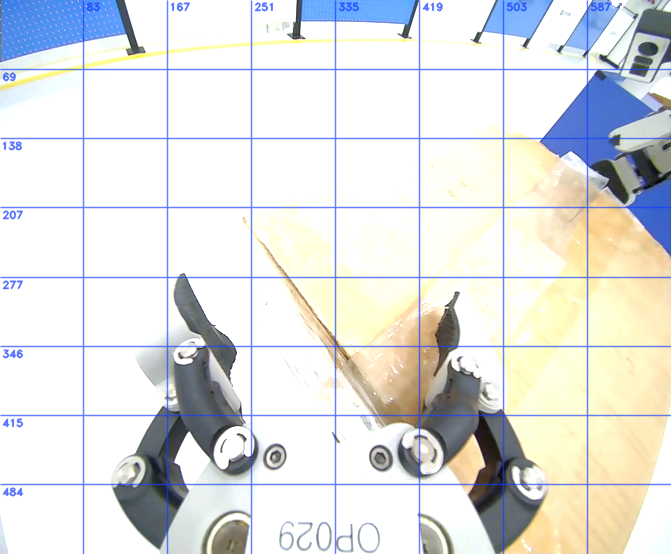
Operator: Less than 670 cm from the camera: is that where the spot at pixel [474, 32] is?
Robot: yes
